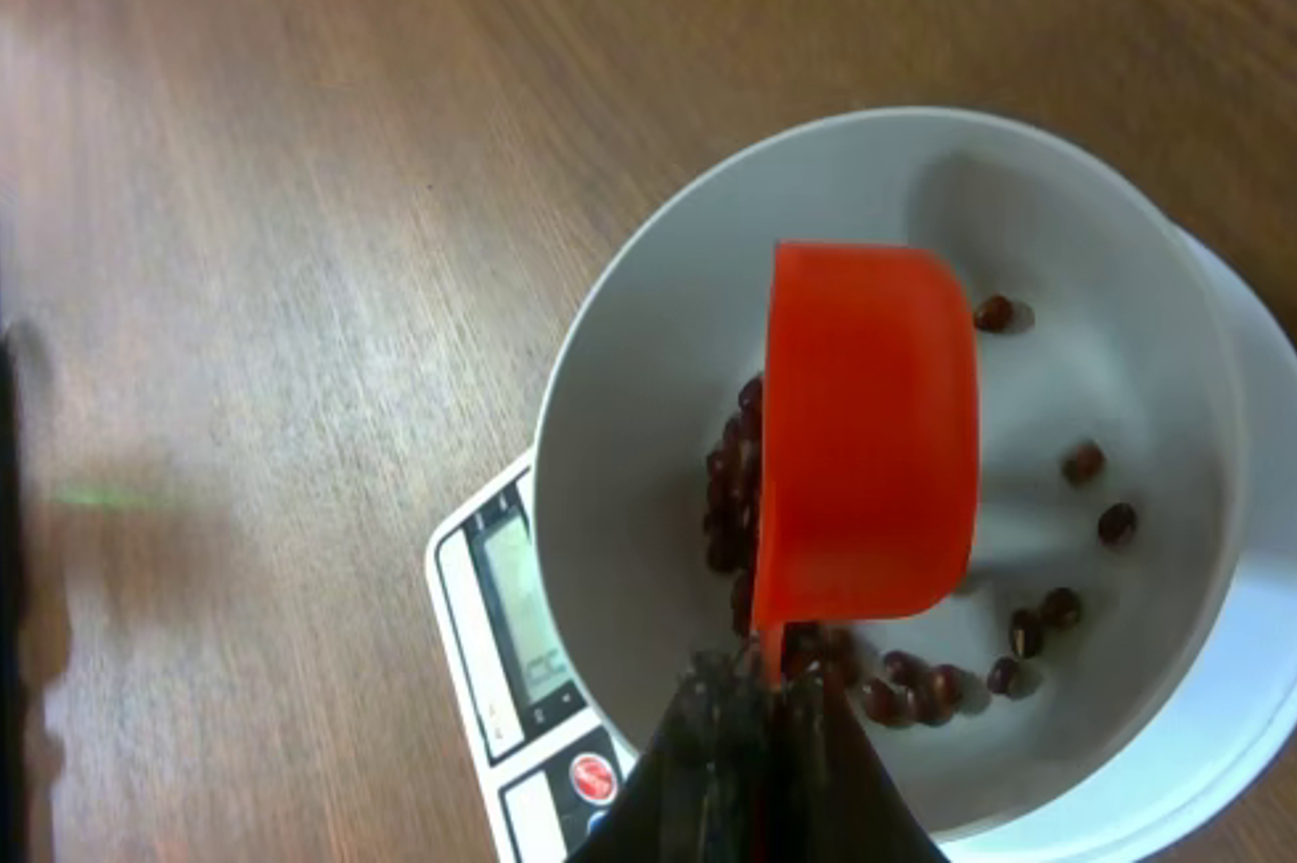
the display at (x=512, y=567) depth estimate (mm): 241
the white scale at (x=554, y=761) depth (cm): 22
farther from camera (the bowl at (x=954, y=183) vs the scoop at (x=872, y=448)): bowl
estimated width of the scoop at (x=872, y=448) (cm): 3
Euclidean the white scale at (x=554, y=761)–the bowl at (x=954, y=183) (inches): 7
